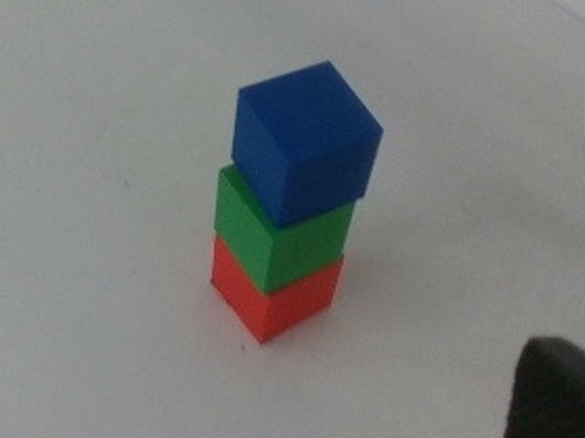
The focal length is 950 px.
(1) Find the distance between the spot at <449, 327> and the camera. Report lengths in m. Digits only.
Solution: 0.562
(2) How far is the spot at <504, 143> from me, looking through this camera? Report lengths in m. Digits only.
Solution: 0.650
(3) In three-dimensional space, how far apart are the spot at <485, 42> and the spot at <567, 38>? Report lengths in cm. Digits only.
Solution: 6.1
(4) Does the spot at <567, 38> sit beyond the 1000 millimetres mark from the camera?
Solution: No
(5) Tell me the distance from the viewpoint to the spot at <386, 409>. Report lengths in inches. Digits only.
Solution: 20.7
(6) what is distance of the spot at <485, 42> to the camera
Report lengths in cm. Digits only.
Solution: 70.2
